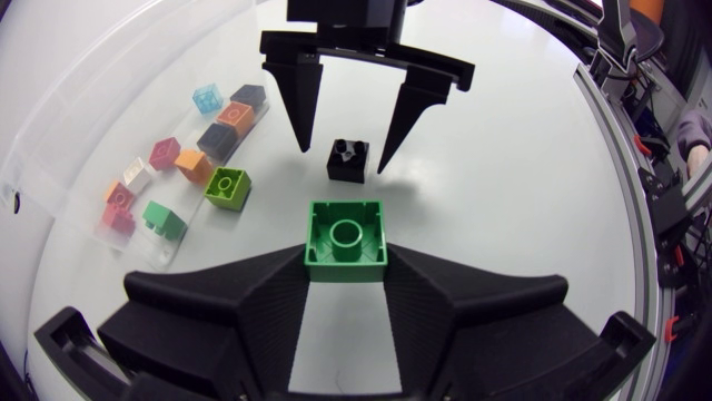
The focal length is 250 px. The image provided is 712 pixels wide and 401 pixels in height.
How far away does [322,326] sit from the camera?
15.5 centimetres

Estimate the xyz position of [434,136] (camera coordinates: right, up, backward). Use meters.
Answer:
(0.091, 0.046, -0.244)

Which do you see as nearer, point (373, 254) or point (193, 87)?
point (373, 254)

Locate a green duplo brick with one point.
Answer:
(346, 238)

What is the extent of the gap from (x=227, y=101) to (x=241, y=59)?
0.04 meters

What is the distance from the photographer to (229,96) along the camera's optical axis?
214 millimetres

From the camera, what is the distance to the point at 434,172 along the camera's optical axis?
22.0 centimetres

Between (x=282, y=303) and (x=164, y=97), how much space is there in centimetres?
16.4

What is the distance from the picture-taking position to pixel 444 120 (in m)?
0.26

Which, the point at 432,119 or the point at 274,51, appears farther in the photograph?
the point at 432,119

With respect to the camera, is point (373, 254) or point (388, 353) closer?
point (373, 254)

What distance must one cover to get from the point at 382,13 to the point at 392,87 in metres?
0.19

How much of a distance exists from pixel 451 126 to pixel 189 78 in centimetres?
25.3

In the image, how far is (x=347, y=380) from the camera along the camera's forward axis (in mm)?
131

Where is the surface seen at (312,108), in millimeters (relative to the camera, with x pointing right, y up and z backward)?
(-29, 62, -208)

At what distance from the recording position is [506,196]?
19.8 cm

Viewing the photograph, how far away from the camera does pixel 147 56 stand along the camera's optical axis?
4.28 inches

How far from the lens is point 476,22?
43.9cm
